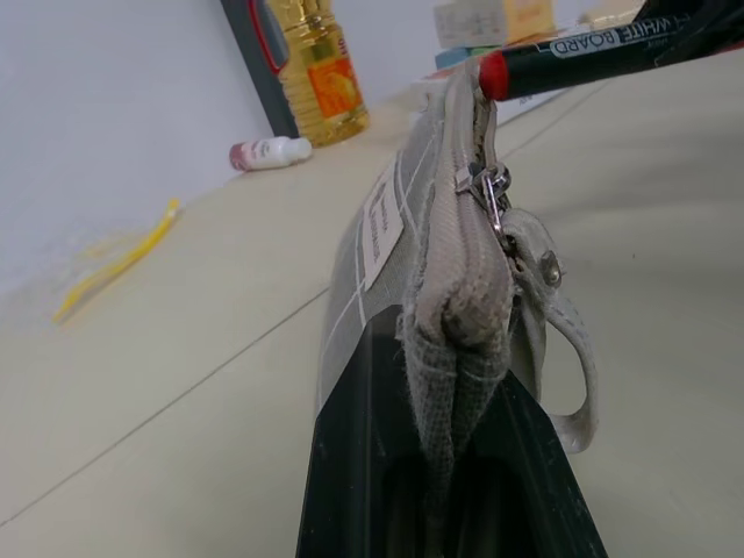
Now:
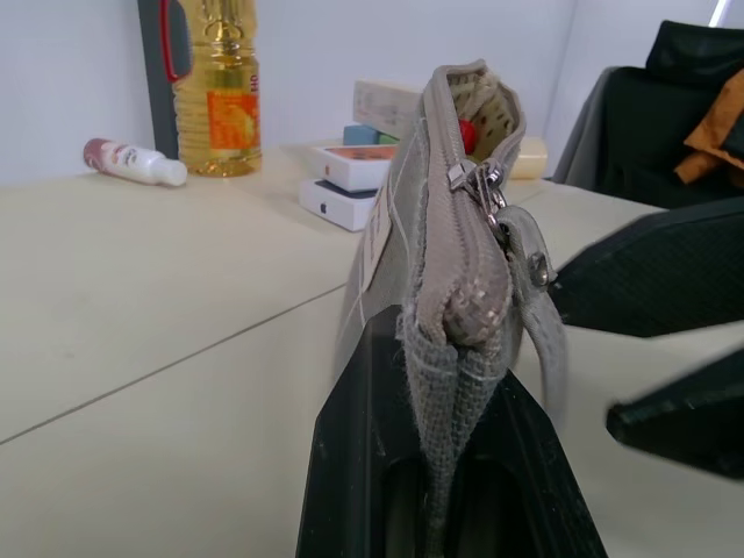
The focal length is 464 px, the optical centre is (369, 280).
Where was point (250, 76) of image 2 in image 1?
[337, 41]
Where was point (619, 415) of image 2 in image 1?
moved
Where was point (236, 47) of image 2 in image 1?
[318, 19]
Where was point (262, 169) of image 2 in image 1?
[370, 123]
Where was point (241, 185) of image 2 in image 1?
[357, 142]
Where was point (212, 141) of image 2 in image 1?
[323, 112]
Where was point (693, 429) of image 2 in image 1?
moved
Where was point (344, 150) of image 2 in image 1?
[439, 73]
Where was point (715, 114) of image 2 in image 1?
out of view
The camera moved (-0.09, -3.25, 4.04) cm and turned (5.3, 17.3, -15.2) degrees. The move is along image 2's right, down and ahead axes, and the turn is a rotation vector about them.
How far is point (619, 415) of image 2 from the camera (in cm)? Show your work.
Match in image 1: it moved, so can't triangulate
Estimated depth: about 9.8 cm
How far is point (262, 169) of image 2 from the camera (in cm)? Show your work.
Match in image 1: (370, 123)
Lens distortion: small
Corrected for the turn = (370, 123) rotated by (-5.3, -17.3, 15.2) degrees = (266, 152)
Disparity in y = 152 - 169 = -17 px
Pixels from centre = 152 - 280 = -128 px
Depth = (focal length * move down - pixels from centre * move ahead) / disparity = (464 * (-3.25) - (-128) * 4.04) / (-17) = (-1508 - (-517.12)) / (-17) = -990.88 / (-17) = 58.3 cm
